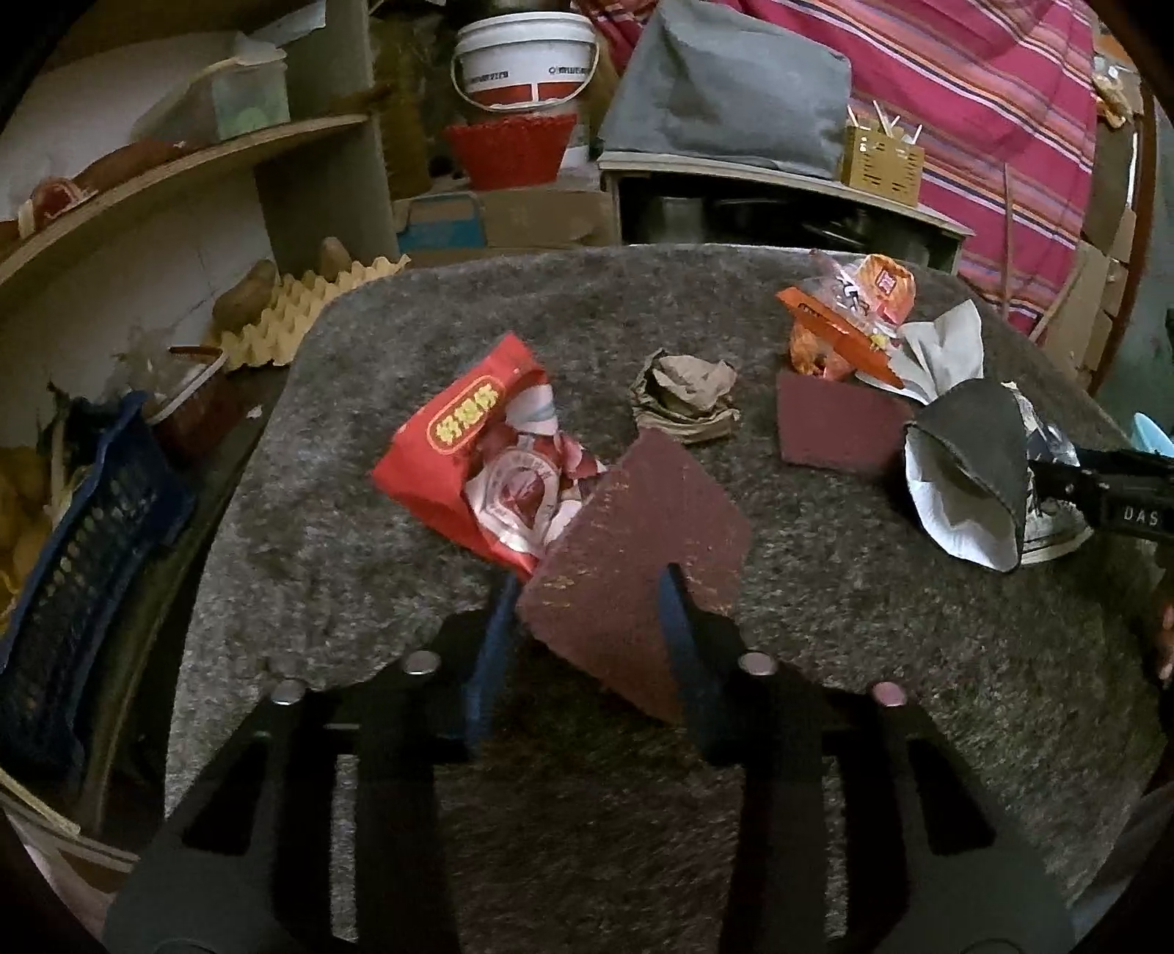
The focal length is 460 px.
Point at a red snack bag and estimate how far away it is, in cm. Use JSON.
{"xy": [483, 461], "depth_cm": 12.8}
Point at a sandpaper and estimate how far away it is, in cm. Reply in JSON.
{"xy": [654, 511], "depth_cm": 13.4}
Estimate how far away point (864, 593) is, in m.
0.148
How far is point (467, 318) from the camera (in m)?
0.302
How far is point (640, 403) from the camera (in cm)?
20.3
